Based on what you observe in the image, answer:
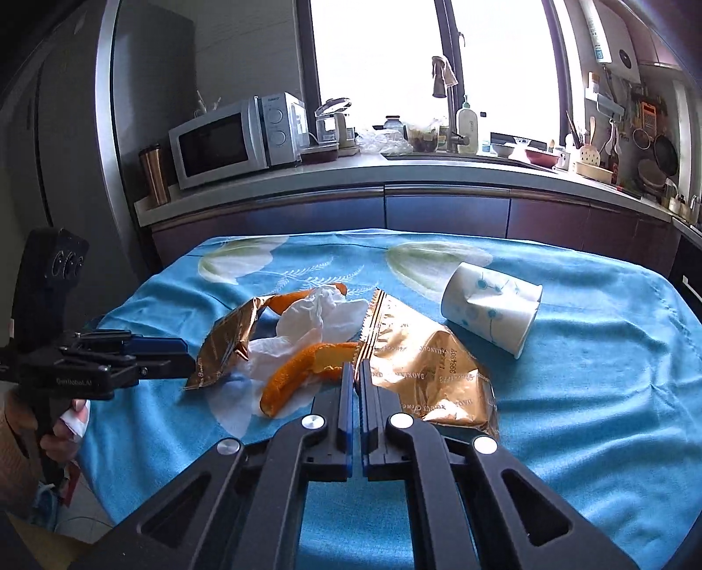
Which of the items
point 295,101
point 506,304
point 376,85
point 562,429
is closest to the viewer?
point 562,429

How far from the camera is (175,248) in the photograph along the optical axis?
27.17 inches

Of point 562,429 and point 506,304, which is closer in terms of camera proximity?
point 562,429

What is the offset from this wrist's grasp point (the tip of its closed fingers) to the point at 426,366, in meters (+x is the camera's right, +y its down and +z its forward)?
(0.041, -0.001, 0.019)

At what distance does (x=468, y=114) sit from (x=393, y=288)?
1033 millimetres

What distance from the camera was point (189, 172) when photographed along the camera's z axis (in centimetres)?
73.8

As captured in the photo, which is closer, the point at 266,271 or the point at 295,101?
the point at 266,271

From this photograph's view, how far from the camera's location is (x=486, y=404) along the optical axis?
13.7 centimetres

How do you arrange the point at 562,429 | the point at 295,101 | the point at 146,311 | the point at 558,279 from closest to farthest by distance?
the point at 562,429 → the point at 558,279 → the point at 146,311 → the point at 295,101

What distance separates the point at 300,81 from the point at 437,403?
49.31 inches

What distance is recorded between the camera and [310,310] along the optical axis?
0.694 feet

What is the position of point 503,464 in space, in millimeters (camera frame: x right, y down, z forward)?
(41, 43, 54)

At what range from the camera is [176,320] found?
27.5 centimetres

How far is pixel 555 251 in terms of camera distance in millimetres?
301

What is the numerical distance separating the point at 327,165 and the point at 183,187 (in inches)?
21.65

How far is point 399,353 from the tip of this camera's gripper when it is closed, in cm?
3.5

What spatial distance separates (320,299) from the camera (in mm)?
217

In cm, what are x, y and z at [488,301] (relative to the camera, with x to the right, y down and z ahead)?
(10.5, -0.2, 19.1)

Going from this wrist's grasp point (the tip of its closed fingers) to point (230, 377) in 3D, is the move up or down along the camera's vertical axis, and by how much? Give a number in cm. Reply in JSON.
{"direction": "down", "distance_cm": 2.5}

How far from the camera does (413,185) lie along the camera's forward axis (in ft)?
1.931

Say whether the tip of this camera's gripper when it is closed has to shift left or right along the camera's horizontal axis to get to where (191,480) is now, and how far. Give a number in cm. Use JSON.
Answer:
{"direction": "left", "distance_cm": 4.3}

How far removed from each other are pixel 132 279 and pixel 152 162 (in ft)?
1.227

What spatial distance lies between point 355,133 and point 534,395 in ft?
3.646

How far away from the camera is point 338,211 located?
0.629 meters

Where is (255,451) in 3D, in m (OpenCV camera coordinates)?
(-0.030, 0.046, 0.071)

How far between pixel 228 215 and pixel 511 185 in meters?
0.749

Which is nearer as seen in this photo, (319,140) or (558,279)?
(558,279)
